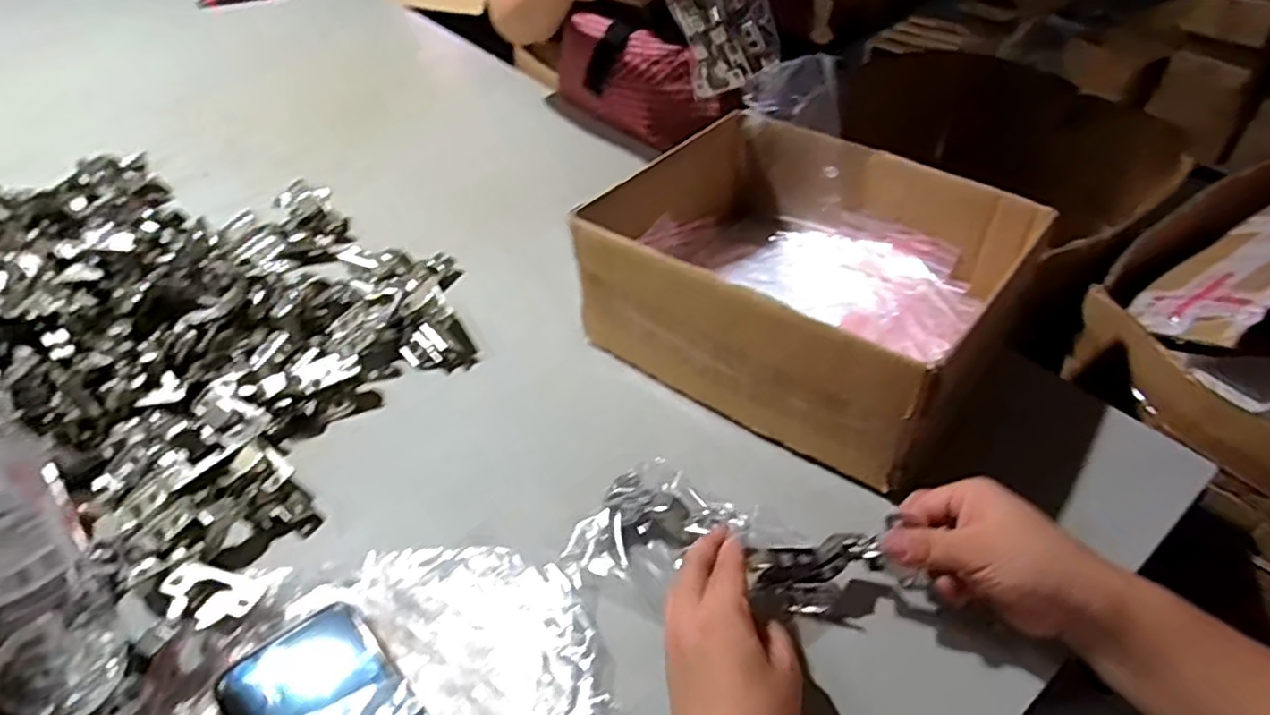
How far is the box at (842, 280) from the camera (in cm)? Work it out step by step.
Endpoints: (573, 210), (969, 390)
True size ≈ 37.3 cm
Size in the image = √((969 − 573)² + (390 − 210)²) = 435 px
Focal length ≈ 700 px
Depth = focal length × true size ÷ size in the image = 700 × 37.3 ÷ 435 = 60.0 cm
